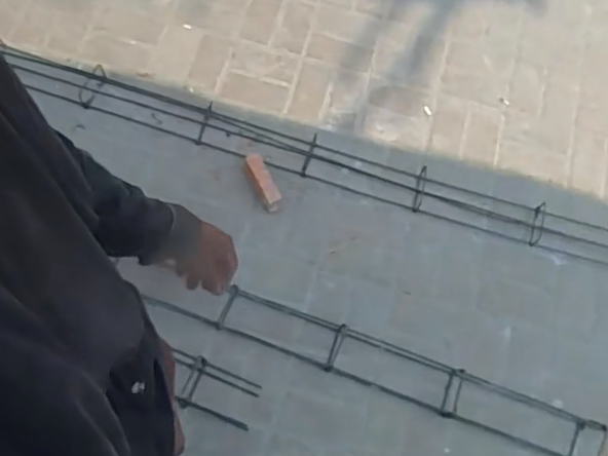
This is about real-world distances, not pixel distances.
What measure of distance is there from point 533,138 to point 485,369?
68.2cm

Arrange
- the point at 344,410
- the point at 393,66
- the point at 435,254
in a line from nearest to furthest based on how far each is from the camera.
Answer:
the point at 344,410
the point at 435,254
the point at 393,66

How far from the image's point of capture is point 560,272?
5.382 ft

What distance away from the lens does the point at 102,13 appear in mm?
1786

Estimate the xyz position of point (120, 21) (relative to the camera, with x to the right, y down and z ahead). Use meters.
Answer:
(-0.528, -0.596, 1.789)

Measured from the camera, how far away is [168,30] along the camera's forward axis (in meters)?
1.806

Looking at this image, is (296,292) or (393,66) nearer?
(296,292)

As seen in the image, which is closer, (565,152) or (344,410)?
(344,410)

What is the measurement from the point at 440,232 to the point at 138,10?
1.069 m

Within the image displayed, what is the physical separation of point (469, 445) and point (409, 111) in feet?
2.967

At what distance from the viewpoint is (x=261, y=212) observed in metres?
1.655

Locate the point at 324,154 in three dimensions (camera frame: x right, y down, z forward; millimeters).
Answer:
(55, -201, 1699)

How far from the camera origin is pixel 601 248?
165.9 cm

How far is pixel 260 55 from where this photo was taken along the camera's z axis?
5.954 feet

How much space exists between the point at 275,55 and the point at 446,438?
112.7 cm

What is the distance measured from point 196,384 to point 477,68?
1.214 metres

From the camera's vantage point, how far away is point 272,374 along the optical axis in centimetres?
151.8

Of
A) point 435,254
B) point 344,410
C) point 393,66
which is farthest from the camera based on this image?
point 393,66

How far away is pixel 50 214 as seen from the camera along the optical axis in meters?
0.341

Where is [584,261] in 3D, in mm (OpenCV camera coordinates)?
(748, 89, 1653)

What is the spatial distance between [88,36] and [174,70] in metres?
0.273

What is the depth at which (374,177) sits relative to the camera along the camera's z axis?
5.580 feet

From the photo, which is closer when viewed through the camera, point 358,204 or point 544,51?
point 358,204
